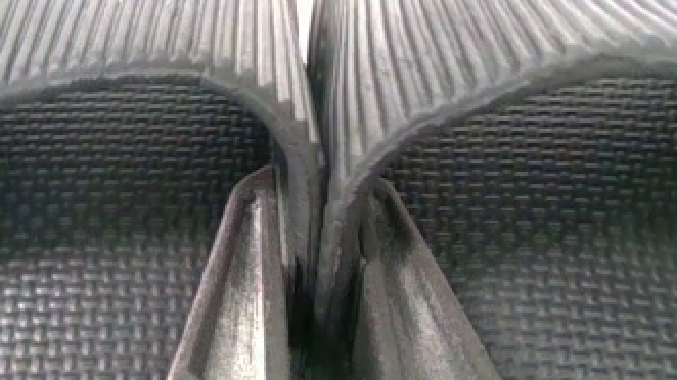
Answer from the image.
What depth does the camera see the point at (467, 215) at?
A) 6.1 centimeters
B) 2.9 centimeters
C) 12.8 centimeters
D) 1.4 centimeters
C
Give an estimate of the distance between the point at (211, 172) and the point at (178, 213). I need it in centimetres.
1.0 centimeters
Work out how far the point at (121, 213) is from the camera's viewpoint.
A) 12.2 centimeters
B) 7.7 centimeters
A
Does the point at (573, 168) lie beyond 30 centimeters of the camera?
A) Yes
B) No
B
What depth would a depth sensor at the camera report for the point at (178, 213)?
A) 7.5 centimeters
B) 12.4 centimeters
B
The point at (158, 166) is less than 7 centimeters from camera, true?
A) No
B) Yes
A
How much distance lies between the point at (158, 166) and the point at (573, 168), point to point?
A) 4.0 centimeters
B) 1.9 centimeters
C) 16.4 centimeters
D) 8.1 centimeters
D
